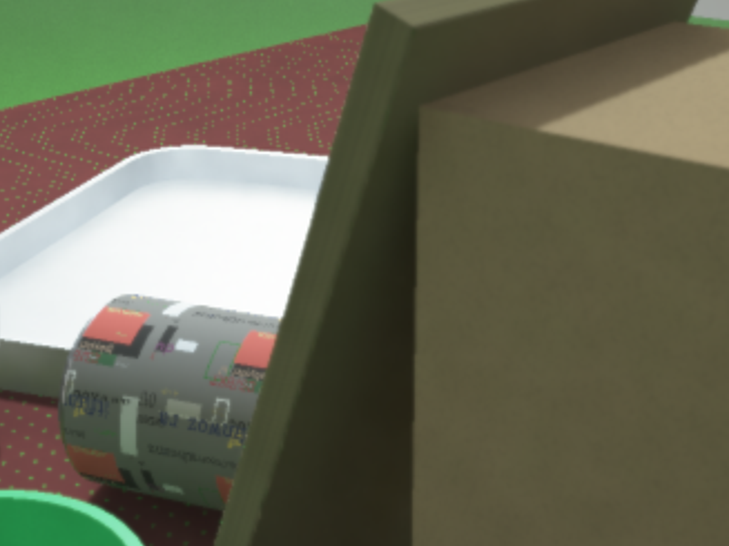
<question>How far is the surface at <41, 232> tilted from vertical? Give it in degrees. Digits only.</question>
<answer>1</answer>
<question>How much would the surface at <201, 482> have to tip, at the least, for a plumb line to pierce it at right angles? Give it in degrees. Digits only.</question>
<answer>74</answer>
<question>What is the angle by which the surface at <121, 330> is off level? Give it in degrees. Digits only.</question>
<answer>24</answer>
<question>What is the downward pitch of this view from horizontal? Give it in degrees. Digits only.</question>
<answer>23</answer>
